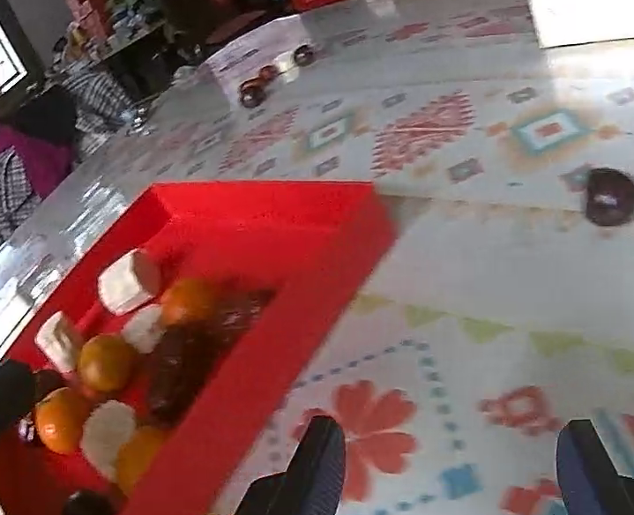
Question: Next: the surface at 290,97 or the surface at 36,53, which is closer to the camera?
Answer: surface at 290,97

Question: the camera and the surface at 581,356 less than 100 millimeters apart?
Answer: Nope

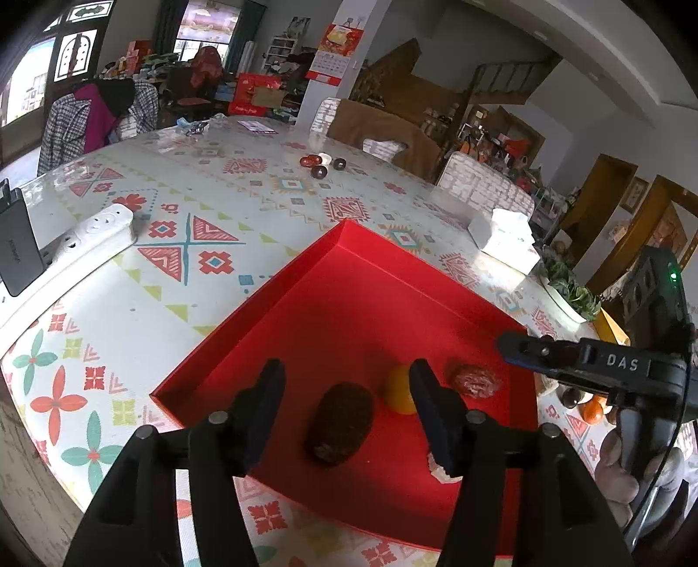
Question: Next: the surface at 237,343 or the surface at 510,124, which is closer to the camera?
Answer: surface at 237,343

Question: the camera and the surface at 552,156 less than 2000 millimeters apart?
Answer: Nope

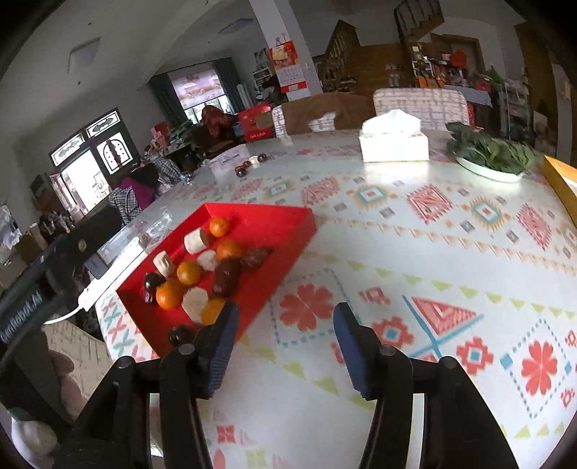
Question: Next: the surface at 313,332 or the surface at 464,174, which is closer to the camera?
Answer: surface at 313,332

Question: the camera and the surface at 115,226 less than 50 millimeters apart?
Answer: Nope

